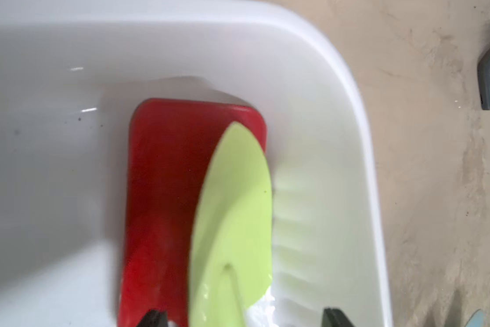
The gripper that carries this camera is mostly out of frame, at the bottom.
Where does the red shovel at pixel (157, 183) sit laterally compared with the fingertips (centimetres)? 3.3 cm left
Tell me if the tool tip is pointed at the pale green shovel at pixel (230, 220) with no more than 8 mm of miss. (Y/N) N
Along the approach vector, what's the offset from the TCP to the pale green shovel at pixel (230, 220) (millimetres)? 26 mm
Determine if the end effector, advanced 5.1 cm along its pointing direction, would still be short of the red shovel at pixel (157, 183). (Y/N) N
